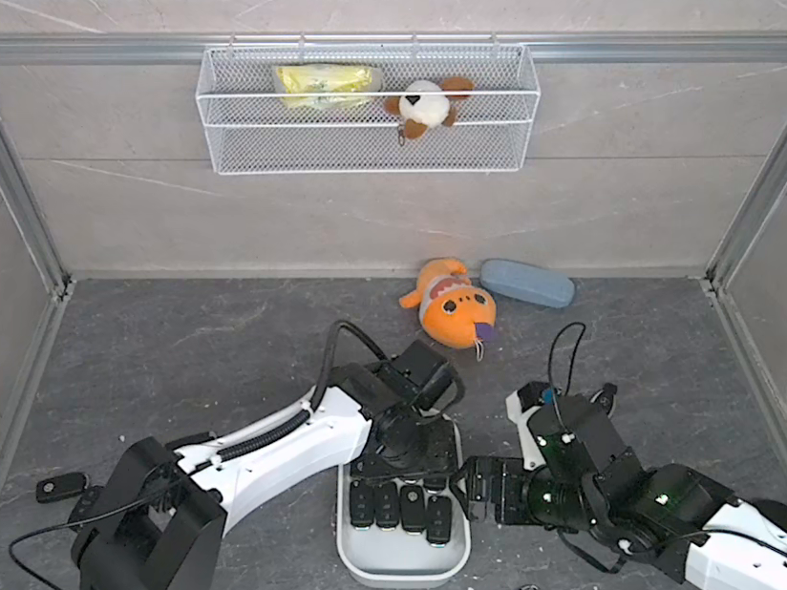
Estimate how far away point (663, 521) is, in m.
0.543
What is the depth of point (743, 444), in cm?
102.2
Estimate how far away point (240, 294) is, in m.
1.211
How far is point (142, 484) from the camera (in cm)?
49.7
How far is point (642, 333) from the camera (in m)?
1.153
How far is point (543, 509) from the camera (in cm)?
67.5
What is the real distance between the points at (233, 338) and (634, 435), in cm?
64.1
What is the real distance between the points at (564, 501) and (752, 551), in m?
0.169
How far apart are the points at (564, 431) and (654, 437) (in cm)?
50.6
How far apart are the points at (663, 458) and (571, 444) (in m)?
0.498
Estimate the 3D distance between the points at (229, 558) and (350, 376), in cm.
38.6
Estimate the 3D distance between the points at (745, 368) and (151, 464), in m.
1.014
